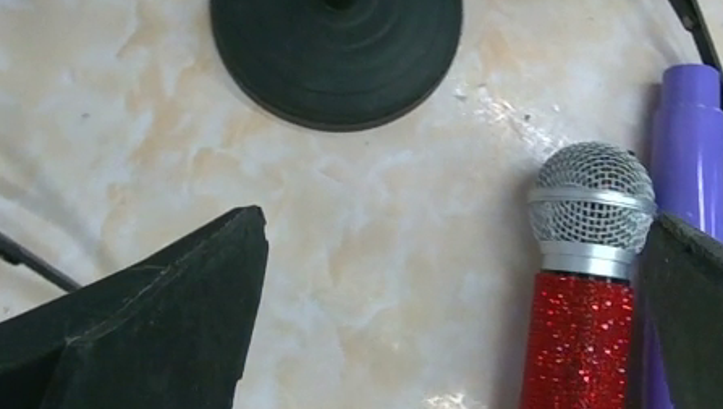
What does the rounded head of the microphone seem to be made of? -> Silver metal mesh
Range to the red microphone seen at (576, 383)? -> about 25.6 cm
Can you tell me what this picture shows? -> A microphone with a sparkly red handle lies beside a purple object on a marbled beige surface, with a round black base at the top and dark gripper fingers at the edges.
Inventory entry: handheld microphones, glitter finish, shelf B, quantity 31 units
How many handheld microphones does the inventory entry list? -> The entry lists 31 units.
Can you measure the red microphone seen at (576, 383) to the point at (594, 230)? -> about 5.7 cm
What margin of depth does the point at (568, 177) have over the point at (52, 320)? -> about 16.6 cm
